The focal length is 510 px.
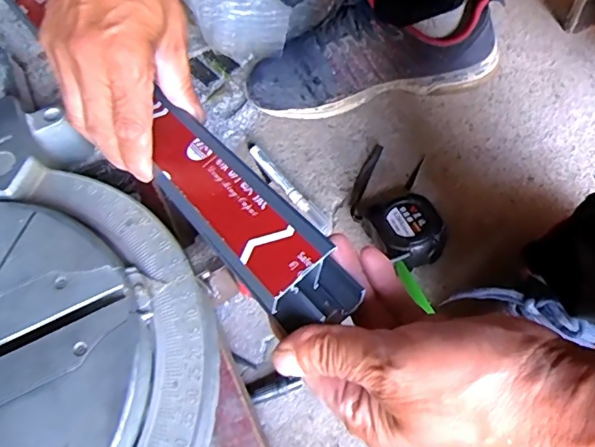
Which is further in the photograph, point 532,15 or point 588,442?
point 532,15

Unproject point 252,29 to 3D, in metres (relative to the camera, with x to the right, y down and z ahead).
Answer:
(-0.051, -0.219, 0.573)

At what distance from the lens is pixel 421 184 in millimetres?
533

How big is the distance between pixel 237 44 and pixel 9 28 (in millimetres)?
296

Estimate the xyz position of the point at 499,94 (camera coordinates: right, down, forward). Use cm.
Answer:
(23.4, -14.9, 58.7)

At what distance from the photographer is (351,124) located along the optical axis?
0.577 metres

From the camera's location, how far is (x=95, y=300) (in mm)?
375

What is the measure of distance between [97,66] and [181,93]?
0.070m

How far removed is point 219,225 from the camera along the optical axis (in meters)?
0.305

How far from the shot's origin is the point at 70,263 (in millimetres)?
385

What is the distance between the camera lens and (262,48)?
578 mm

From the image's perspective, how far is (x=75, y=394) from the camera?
34.0 cm

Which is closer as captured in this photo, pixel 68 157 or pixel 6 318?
pixel 6 318

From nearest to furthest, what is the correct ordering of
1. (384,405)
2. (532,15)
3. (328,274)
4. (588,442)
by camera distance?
(588,442), (384,405), (328,274), (532,15)

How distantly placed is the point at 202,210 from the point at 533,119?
422 millimetres

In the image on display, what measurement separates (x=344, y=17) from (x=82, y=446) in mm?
461

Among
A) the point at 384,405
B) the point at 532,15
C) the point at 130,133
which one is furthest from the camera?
the point at 532,15

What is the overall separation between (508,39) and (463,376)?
0.542m

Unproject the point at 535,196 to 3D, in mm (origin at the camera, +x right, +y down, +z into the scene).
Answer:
(244, -28, 519)

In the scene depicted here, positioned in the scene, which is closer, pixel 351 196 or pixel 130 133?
pixel 130 133

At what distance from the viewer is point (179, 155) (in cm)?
35.0

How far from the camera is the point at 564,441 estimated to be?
0.668 feet

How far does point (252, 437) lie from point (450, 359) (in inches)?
8.87
